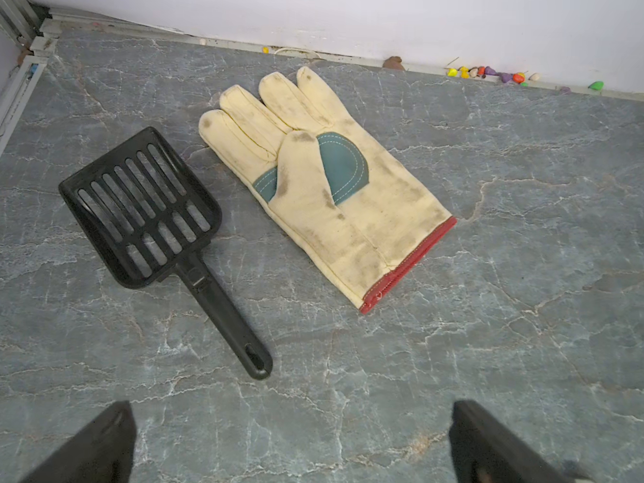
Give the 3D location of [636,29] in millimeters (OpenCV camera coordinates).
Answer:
(338, -217, 386)

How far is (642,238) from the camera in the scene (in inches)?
14.10

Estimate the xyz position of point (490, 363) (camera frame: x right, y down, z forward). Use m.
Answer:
(0.140, 0.096, 0.295)

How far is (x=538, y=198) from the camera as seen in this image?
35.8 cm

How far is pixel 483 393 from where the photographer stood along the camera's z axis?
0.938 ft

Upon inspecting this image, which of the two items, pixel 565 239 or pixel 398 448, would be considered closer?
pixel 398 448

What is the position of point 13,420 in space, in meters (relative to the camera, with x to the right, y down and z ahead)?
(-0.236, 0.129, 0.228)

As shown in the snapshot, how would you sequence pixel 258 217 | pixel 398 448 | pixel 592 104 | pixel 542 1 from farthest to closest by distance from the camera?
pixel 592 104, pixel 542 1, pixel 258 217, pixel 398 448

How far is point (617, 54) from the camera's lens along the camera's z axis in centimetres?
41.5

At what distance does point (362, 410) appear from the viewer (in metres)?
0.268

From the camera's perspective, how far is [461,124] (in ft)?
1.241

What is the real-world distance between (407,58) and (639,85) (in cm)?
29.3

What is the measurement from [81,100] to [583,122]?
0.561m

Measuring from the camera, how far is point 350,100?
1.212ft

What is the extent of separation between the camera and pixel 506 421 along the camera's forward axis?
281 mm

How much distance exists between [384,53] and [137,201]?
0.337 m

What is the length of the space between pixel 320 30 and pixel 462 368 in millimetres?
372

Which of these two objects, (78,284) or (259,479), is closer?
(259,479)

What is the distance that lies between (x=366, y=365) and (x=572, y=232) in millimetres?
243

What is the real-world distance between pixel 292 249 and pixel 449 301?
0.483 ft

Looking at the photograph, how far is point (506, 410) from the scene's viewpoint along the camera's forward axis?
284mm

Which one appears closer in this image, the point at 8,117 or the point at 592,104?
the point at 8,117

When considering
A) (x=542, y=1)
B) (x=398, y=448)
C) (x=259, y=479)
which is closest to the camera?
(x=259, y=479)
